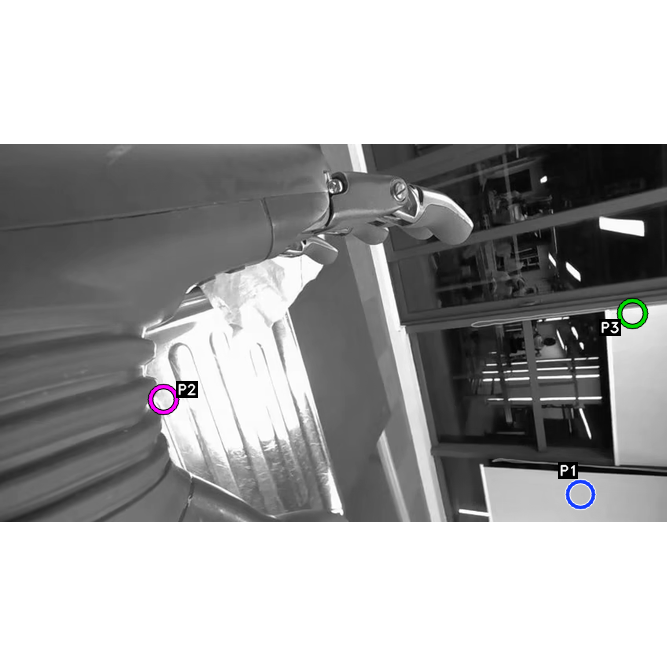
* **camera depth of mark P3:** 244 cm
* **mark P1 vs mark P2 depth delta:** 256 cm
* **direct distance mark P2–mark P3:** 318 cm
